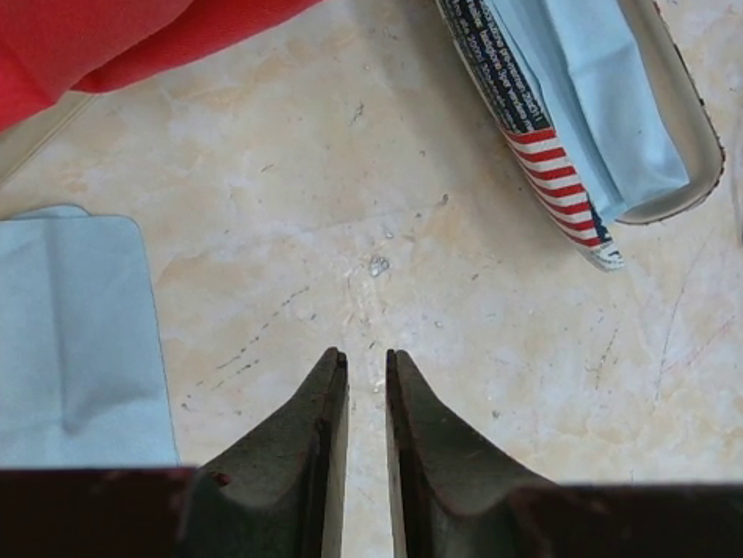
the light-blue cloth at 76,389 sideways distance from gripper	Left 10 cm.
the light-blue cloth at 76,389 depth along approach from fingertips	3 cm.
